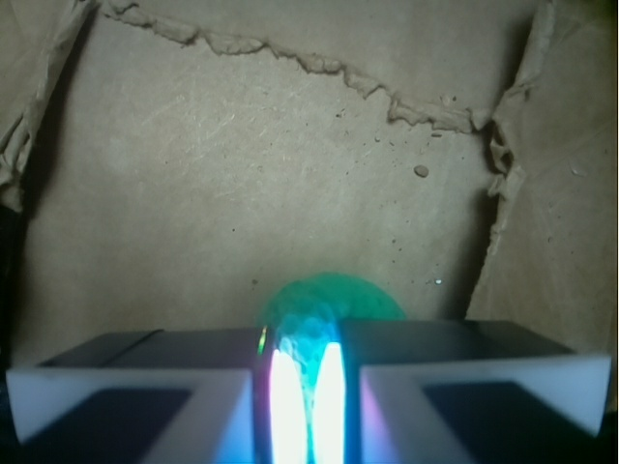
Prompt: What's the depth of the spot at pixel (x=455, y=81) in this frame? In millimetres, please. Reply in plain English.
Response: The spot at pixel (x=455, y=81) is at a depth of 78 mm.

Prompt: Does the green ball located at (x=334, y=295) lie beyond 37 mm of the camera? (Y/N)
Response: Y

Prompt: Tell me the distance from the viewpoint to the spot at pixel (x=232, y=36). In millimetres, please. Reply in plain English.
Response: As far as I can tell, the spot at pixel (x=232, y=36) is 73 mm from the camera.

Prompt: In this image, is the spot at pixel (x=303, y=118) over 110 mm away from the camera? (Y/N)
Response: N

Prompt: Are the camera and the spot at pixel (x=22, y=84) less than 29 mm apart? (Y/N)
Response: N

Prompt: In three-dimensional space, how far apart are the spot at pixel (x=232, y=36) and the green ball located at (x=334, y=295)? In millimetres, please. Reply in plain English.
Response: The vector from the spot at pixel (x=232, y=36) to the green ball located at (x=334, y=295) has a length of 66 mm.

Prompt: i need the depth for the spot at pixel (x=540, y=147)
In millimetres, please. Reply in plain English.
Response: The spot at pixel (x=540, y=147) lies at roughly 77 mm from the camera.

